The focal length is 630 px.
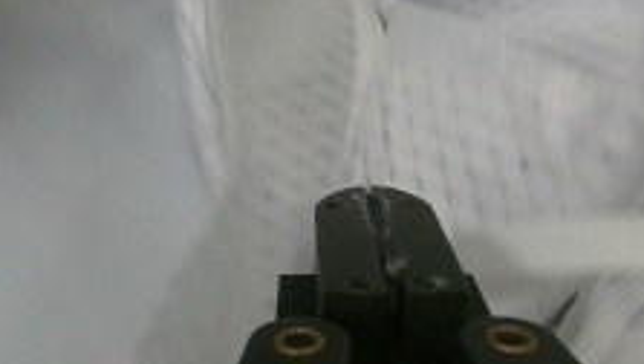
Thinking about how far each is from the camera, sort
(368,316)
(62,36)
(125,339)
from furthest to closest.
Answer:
(62,36) > (125,339) > (368,316)

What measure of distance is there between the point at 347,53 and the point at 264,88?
0.097ft

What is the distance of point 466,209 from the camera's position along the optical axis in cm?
16.8

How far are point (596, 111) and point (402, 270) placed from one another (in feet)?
0.397

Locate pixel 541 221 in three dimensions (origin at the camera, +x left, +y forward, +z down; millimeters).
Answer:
(-58, 163, 10)

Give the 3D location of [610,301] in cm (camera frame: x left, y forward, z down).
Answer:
(-6.8, 14.4, 2.8)

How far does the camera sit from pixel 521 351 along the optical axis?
2.69 inches

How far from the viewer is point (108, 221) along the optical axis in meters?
0.224

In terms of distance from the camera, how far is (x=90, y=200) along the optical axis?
9.09 inches

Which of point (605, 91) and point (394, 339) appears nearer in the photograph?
point (394, 339)

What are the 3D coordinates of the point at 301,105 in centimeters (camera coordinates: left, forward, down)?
(0.6, 19.2, -2.3)

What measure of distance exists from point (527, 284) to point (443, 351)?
0.083 metres

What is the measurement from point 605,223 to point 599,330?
30 mm

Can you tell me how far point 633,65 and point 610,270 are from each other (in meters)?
0.078

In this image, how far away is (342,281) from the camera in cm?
8.0

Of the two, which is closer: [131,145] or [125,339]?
[125,339]

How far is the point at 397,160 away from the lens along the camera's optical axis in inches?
7.10

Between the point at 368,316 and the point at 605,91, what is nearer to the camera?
the point at 368,316

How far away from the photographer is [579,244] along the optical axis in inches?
6.05

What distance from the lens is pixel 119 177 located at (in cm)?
23.2

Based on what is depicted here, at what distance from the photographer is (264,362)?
0.219ft

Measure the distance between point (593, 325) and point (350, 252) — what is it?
8.3 cm

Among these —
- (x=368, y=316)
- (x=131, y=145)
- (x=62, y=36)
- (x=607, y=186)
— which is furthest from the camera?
(x=62, y=36)
